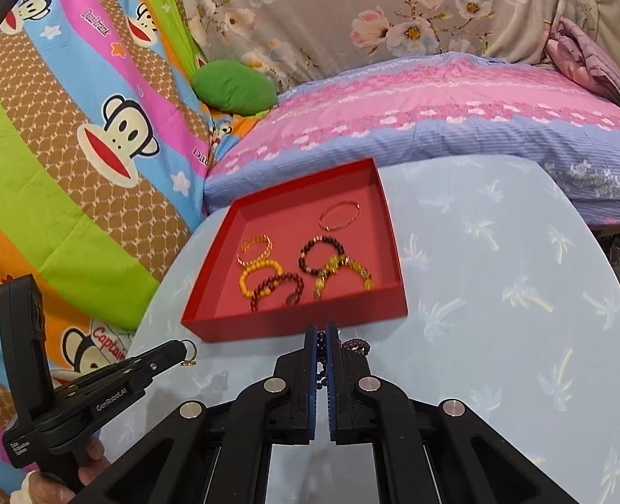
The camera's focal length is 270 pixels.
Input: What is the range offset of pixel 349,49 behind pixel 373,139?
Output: 46.1 cm
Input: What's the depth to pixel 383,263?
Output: 29.0 cm
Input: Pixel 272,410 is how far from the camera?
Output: 7.0 cm
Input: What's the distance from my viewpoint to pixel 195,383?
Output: 27.0 cm
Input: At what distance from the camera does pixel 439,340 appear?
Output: 20.5 cm
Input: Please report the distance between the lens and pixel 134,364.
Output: 14.5 cm
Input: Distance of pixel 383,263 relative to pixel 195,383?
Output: 25.9 cm
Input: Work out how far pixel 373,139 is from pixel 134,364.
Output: 48.2 cm
